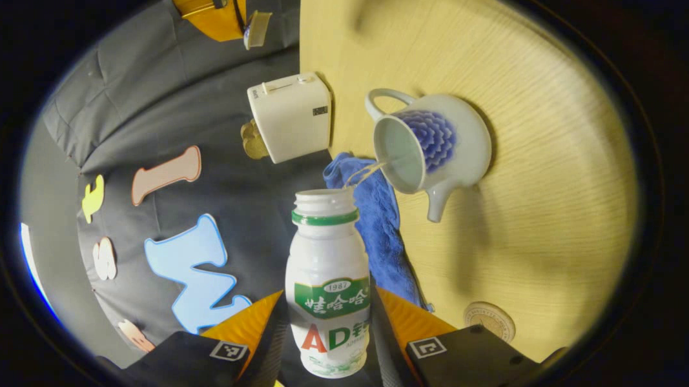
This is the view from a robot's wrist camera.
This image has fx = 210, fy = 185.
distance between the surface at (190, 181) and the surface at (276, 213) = 13.1 in
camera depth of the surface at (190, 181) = 20.6 in
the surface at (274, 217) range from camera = 20.3 in
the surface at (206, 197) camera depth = 20.0 in
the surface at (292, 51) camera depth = 18.3 in
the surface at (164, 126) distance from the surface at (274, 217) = 24.7 in
